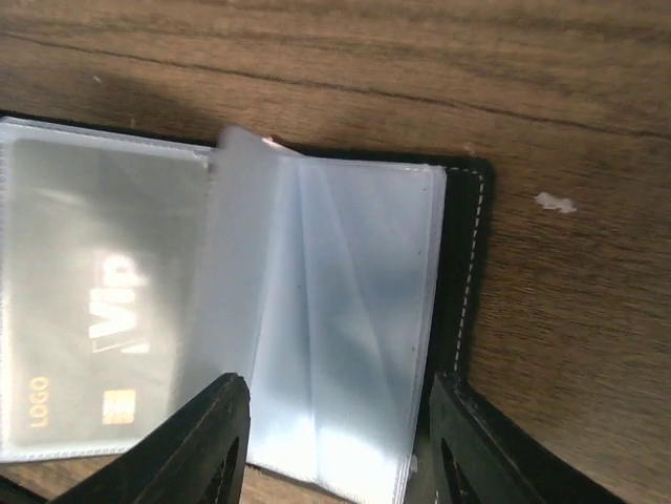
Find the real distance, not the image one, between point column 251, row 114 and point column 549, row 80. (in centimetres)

8.4 centimetres

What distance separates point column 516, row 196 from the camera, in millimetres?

107 millimetres

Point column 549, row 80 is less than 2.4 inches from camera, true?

no

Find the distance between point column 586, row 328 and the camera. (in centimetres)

10.5 centimetres

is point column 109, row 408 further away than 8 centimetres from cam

yes

